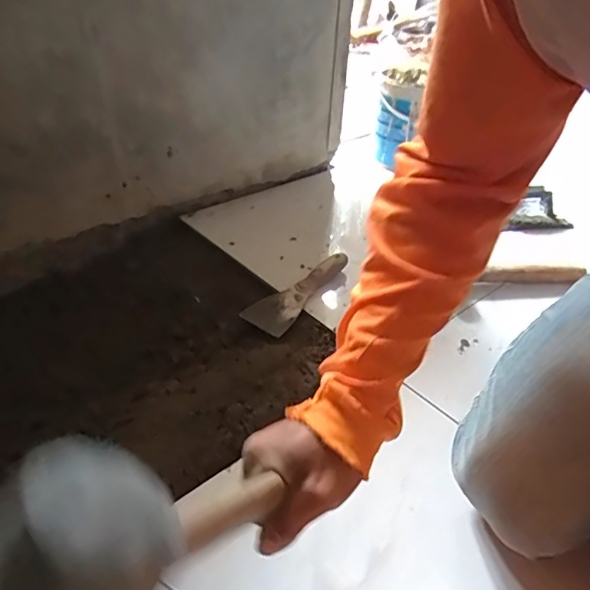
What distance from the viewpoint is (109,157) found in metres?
0.789

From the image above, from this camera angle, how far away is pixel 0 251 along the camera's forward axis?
0.758m

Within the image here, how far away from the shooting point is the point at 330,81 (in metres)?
1.050

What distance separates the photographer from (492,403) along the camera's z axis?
0.440 m

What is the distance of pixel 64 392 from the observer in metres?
0.626

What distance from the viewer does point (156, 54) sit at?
74.8 centimetres

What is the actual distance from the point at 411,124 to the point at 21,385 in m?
0.920

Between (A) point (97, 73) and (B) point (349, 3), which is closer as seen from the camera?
(A) point (97, 73)

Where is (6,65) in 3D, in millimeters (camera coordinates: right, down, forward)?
(-360, -286, 616)

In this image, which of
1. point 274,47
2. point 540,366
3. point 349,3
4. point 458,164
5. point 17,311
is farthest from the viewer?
point 349,3

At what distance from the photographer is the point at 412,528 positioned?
0.463 m

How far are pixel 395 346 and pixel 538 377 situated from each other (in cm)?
15.4

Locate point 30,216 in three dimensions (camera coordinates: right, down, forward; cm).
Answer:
(-41.0, -12.1, 76.7)

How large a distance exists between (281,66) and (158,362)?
60.5 cm

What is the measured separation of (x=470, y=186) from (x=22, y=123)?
619 mm

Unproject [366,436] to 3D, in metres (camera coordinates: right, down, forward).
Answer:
(0.049, 0.097, 0.339)

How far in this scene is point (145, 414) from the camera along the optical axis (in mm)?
556

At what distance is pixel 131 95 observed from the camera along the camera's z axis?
0.750 metres

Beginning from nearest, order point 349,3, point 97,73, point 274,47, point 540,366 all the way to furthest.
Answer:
point 540,366
point 97,73
point 274,47
point 349,3

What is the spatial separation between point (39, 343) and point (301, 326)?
0.377 meters

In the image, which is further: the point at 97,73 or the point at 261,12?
the point at 261,12

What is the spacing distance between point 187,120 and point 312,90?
31.0 cm

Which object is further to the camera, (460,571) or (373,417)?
(460,571)
